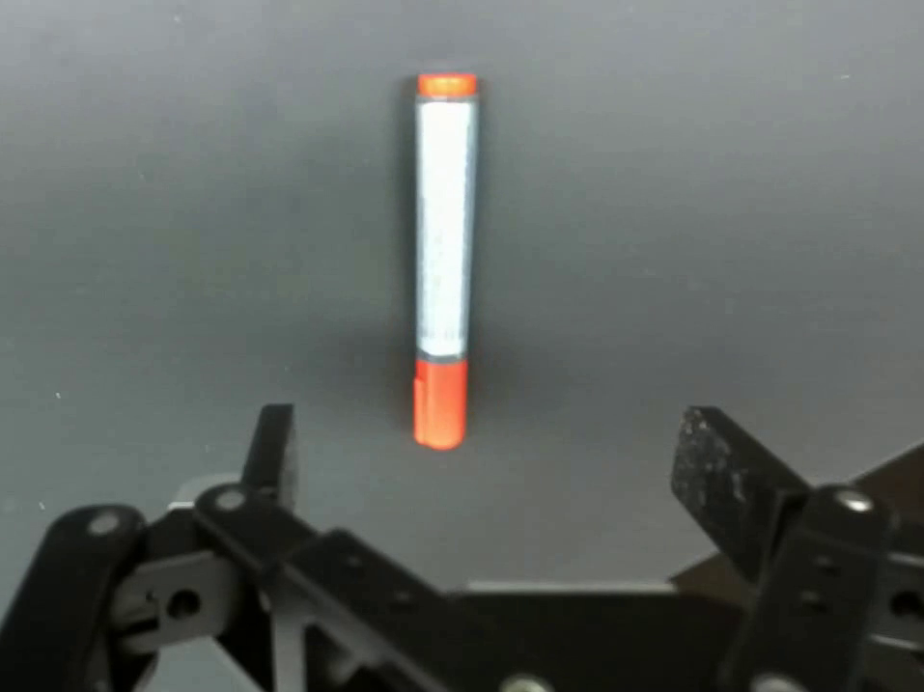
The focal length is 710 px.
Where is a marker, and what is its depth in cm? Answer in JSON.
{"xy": [446, 104], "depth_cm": 20.6}
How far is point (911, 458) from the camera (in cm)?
27.1
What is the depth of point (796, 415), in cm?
26.5
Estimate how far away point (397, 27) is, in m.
0.21
